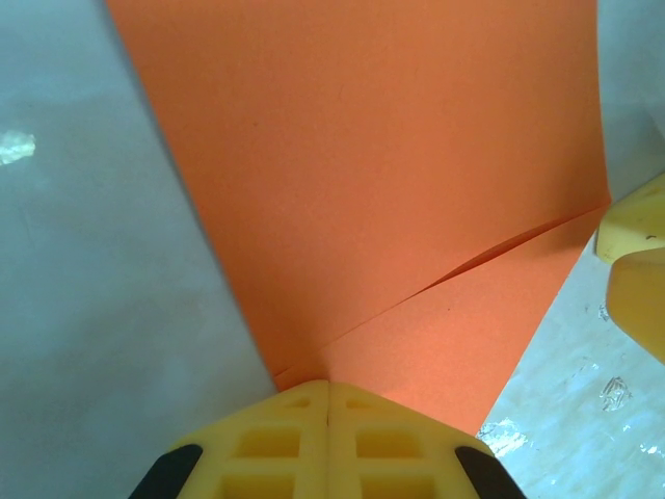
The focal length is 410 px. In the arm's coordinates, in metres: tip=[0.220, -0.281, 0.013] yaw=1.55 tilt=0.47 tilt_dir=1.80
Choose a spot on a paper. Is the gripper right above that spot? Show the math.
Paper: pixel (374, 177)
Going straight down, the gripper lands at: (327, 399)
Offset right in the image: about 0.010 m
Offset up in the image: about 0.050 m
Image right, in the arm's axes = (cos(yaw), sin(yaw)) = (cos(1.55), sin(1.55)) = (0.021, 1.000)
Image up, in the arm's axes = (-sin(yaw), cos(yaw)) = (-1.000, 0.021)
Move = offset right * image right + offset up * image up = 0.010 * (0.021, 1.000) + 0.050 * (-1.000, 0.021) = (-0.050, 0.011) m
Goal = tip + move = (0.220, -0.281) + (-0.050, 0.011) = (0.170, -0.270) m
Length of the move = sqrt((-0.050)^2 + 0.011^2) = 0.051 m
Lined up (within 0.02 m)? 0.051 >= 0.02, so no
